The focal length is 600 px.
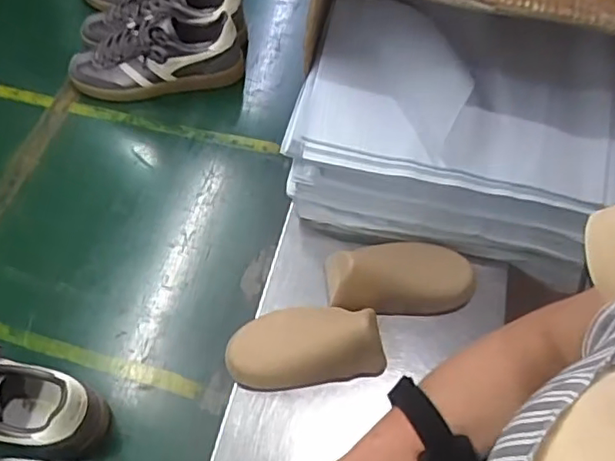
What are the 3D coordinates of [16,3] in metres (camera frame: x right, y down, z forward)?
(-0.584, -0.456, 1.152)

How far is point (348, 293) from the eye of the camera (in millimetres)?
633

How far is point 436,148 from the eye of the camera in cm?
63.6

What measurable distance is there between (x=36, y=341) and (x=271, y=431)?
0.292 meters

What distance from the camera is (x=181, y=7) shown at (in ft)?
2.948

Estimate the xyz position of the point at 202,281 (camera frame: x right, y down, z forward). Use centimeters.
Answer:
(-12.6, 6.0, 70.9)

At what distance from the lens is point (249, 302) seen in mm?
702

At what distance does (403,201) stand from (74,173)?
44.5 centimetres

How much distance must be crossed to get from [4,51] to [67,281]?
66.4cm

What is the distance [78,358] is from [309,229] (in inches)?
12.01

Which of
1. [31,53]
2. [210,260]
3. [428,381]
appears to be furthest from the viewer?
[31,53]

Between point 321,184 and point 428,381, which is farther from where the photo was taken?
point 321,184

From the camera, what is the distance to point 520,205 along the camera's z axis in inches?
25.23

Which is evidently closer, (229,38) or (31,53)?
(229,38)

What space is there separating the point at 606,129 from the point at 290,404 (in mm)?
444

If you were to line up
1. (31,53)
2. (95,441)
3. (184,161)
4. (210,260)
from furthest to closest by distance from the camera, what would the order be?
(31,53) → (184,161) → (210,260) → (95,441)

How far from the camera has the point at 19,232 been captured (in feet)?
2.418

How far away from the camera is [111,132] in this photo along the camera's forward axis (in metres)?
0.865

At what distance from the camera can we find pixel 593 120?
66.5cm

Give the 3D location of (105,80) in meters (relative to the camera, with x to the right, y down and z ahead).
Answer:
(-0.306, -0.226, 0.876)

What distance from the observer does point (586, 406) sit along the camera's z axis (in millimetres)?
247

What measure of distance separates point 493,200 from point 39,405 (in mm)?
518
